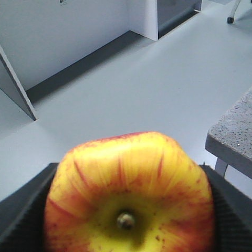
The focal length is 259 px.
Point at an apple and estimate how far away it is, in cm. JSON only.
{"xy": [128, 194], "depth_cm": 8.7}
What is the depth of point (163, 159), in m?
0.089
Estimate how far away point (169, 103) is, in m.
1.655
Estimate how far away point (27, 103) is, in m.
1.557
